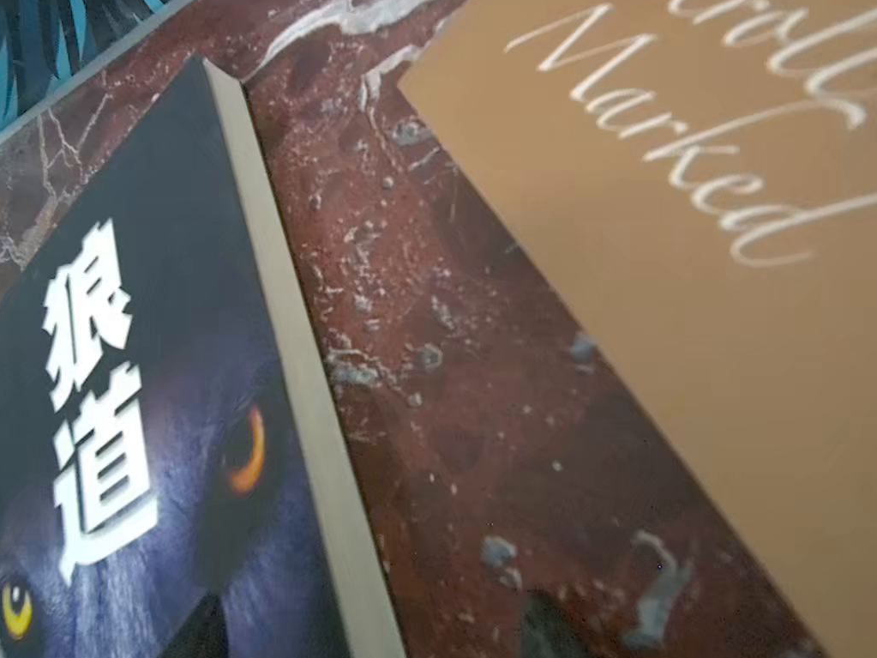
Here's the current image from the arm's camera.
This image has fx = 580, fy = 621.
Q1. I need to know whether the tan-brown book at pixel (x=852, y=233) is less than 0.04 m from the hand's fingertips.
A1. No.

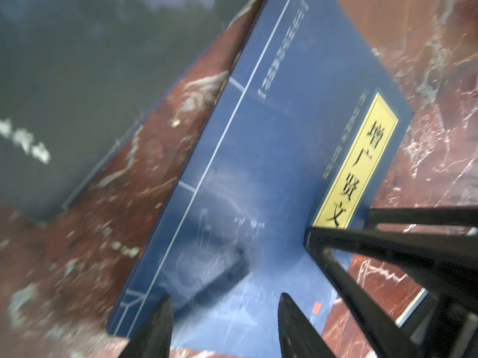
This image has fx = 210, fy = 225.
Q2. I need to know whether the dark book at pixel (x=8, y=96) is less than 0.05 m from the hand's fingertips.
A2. No.

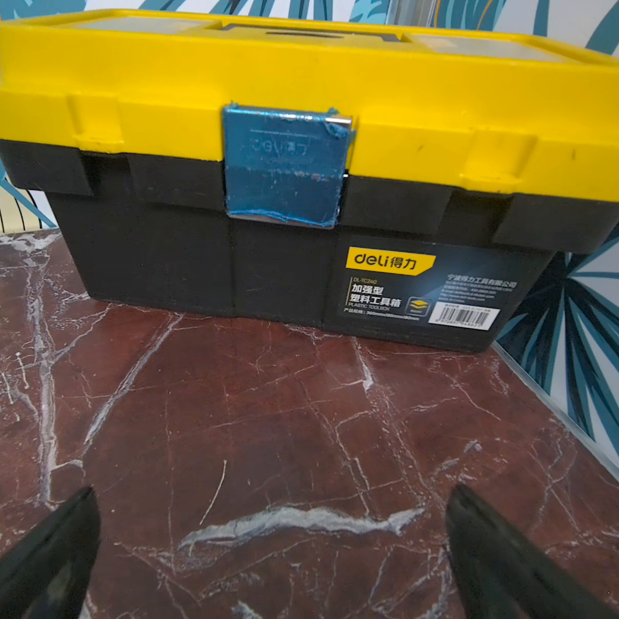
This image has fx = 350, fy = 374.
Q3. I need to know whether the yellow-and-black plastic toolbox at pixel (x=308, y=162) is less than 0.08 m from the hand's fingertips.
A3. No.

